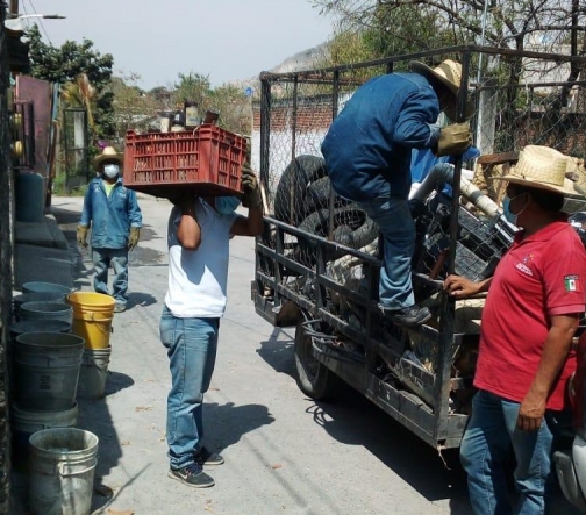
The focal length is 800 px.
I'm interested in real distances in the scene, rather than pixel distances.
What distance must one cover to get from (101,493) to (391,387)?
181 cm

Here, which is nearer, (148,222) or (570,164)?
(570,164)

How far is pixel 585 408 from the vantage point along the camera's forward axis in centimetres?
316

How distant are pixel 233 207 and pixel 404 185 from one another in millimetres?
1021

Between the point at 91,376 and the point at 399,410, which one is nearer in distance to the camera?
the point at 399,410

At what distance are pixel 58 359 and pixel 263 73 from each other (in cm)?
326

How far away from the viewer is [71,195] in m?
24.5

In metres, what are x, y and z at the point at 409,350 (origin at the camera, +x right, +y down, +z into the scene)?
(0.69, 0.55, 4.71)

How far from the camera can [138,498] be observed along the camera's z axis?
15.2 feet

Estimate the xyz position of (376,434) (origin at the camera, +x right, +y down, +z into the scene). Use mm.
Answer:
(610, 1297, 5823)

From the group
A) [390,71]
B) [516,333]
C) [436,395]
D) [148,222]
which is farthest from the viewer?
[148,222]

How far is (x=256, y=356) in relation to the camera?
779 centimetres

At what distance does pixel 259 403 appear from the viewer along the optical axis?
21.1 ft

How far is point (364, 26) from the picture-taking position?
1359cm

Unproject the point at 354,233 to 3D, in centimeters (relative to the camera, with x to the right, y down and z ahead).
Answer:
(42, -17, 551)

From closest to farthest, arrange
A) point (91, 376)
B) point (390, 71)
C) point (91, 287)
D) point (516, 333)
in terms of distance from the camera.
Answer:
point (516, 333)
point (390, 71)
point (91, 376)
point (91, 287)

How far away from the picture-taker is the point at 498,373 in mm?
3618

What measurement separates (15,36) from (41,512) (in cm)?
627

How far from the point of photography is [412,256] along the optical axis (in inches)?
181

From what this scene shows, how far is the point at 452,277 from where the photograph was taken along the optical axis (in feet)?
13.5

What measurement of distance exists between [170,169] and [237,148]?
39cm

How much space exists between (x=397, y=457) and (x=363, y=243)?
147 centimetres
